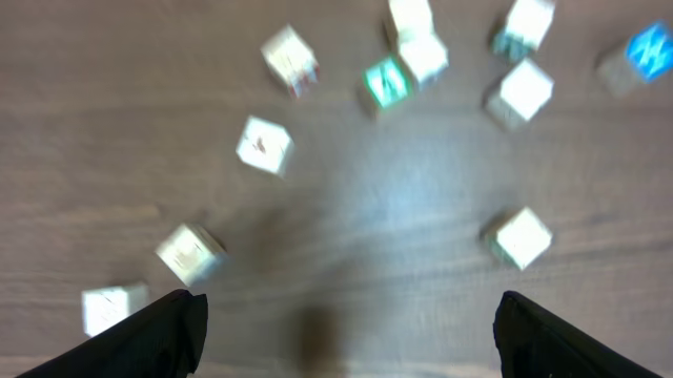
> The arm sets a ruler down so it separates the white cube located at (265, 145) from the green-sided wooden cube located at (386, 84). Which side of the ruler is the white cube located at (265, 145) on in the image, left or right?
Left.
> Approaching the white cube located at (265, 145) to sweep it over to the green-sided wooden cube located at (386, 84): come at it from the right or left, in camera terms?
Left.
